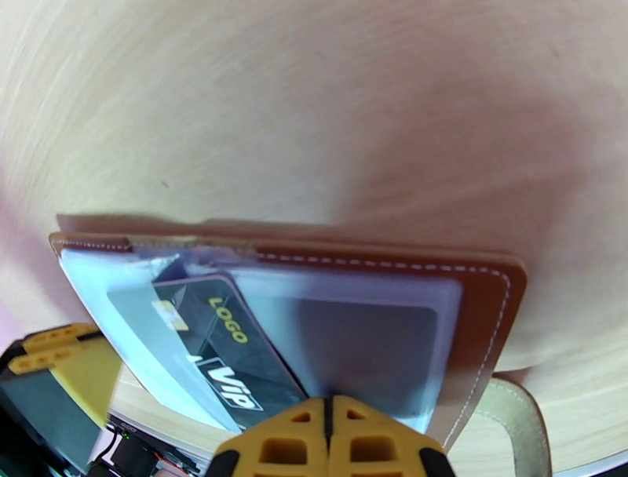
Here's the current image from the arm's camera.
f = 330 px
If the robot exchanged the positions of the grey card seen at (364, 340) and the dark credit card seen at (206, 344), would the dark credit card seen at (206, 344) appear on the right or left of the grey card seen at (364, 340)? right
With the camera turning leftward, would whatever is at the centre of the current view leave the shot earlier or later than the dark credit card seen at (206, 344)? earlier
